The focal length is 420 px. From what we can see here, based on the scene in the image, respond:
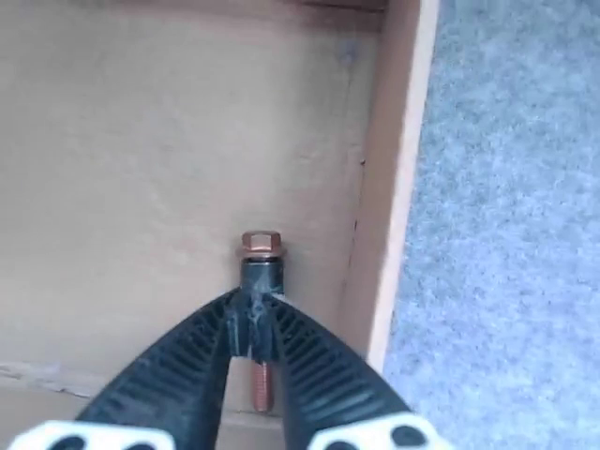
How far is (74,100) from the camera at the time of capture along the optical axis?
19.7cm

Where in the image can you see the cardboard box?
(394, 187)

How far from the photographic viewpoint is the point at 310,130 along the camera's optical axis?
0.19 m

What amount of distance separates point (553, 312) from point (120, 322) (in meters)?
0.19

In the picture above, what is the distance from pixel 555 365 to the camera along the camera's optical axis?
18.1 cm

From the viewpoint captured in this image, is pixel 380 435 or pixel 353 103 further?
pixel 353 103

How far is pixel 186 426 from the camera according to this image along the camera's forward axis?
79 millimetres

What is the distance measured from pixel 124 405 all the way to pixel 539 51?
20.1 cm

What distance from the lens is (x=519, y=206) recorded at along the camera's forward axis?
0.18m

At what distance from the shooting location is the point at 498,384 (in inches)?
7.19

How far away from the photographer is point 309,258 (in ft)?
0.62

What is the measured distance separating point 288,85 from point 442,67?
0.07m

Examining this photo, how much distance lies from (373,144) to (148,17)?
123 millimetres

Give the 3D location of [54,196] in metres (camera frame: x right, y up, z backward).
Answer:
(-0.116, 0.013, -0.196)

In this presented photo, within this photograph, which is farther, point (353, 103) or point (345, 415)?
point (353, 103)

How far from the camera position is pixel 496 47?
0.18m

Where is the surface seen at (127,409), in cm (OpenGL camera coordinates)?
(-3.4, -3.5, -8.1)
